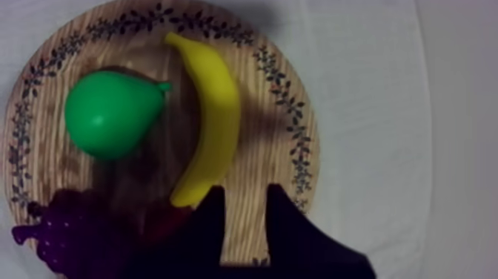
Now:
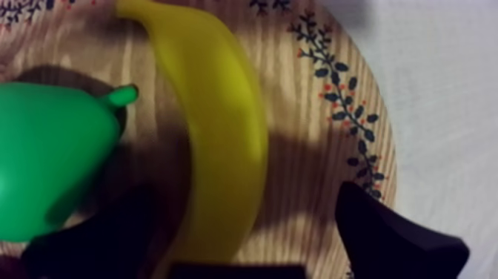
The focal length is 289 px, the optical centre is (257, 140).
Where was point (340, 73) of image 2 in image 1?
[280, 79]
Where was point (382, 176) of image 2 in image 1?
[309, 139]
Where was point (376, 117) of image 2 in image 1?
[302, 104]
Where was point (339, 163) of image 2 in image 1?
[281, 129]
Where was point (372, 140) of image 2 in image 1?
[301, 117]
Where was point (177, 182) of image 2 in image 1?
[190, 136]
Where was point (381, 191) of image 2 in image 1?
[309, 149]
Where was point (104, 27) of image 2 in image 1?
[154, 48]
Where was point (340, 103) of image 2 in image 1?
[281, 95]
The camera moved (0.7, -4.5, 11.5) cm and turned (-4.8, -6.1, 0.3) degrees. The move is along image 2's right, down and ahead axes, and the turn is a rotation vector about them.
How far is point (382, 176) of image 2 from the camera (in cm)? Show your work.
In image 1: (309, 139)
Lens distortion: too large to triangulate
Depth by eye ≈ 15.7 cm
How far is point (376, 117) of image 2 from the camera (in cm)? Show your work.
In image 1: (302, 104)
Lens distortion: too large to triangulate
Depth by eye ≈ 14.8 cm
